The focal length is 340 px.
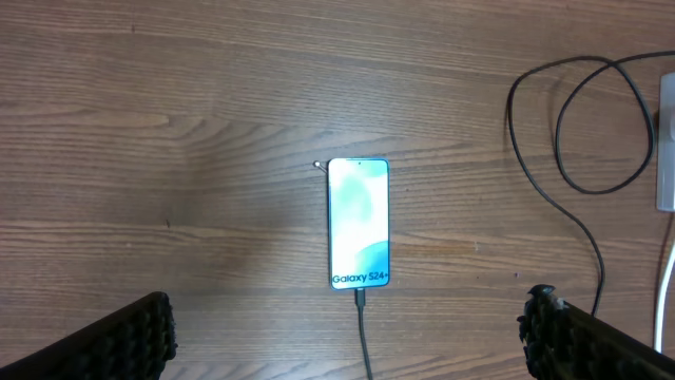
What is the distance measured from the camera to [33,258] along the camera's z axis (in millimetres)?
357

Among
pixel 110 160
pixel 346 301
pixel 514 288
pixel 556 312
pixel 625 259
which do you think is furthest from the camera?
pixel 625 259

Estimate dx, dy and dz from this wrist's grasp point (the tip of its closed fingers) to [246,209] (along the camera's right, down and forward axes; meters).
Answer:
(-0.106, -0.012, 0.303)

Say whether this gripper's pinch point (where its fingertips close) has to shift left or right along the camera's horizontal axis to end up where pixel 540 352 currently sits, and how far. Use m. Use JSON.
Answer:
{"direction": "right", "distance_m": 0.051}

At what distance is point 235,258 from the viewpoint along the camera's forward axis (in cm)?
39.8

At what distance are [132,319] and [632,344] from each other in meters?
0.106

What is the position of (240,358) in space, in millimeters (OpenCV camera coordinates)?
(-115, 197, 402)

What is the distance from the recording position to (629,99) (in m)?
0.502

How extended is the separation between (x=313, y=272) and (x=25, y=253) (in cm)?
30.6

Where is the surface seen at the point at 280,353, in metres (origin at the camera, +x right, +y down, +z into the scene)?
(-0.070, 0.195, 0.410)

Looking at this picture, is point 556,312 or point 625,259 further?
point 625,259

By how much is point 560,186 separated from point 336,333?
370 millimetres

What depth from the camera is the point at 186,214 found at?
1.266ft

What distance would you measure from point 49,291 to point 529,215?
0.589m

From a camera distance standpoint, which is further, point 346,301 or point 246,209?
point 346,301

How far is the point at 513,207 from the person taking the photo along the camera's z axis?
468mm

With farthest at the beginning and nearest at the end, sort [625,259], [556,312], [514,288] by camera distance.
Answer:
[625,259] > [514,288] > [556,312]

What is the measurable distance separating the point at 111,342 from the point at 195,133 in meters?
0.348

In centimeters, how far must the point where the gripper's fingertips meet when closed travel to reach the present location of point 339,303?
34.4

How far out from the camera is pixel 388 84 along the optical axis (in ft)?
1.406

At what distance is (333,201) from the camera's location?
1.339ft

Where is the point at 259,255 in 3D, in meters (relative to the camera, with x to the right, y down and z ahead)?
(-0.092, 0.076, 0.403)

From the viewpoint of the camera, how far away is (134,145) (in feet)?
1.226

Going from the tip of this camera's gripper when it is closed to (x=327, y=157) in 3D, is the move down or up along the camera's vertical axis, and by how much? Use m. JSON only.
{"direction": "up", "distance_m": 0.073}

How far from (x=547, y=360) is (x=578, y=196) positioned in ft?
1.649

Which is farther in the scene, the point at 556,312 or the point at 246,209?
the point at 246,209

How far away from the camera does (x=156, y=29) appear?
0.375m
